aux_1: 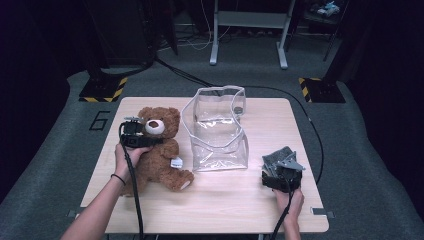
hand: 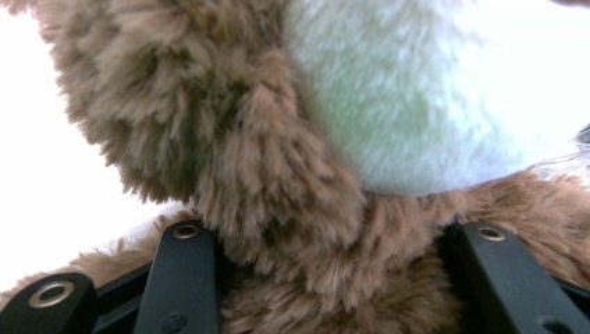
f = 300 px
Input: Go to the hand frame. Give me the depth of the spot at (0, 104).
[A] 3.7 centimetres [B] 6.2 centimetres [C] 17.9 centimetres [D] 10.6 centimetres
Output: [C]
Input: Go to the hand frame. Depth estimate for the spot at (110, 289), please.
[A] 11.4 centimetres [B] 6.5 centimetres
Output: [B]
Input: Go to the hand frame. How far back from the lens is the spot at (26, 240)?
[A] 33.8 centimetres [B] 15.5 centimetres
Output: [B]
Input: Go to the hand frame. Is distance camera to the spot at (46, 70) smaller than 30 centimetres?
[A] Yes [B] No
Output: [A]
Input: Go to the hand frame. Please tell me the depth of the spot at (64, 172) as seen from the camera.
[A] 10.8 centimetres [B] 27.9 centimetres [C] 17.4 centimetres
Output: [C]
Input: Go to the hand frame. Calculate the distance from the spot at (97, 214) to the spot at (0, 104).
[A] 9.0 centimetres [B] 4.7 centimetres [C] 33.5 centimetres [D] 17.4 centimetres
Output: [A]
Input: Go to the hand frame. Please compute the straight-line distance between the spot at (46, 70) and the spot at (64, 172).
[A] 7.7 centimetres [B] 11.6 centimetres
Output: [A]
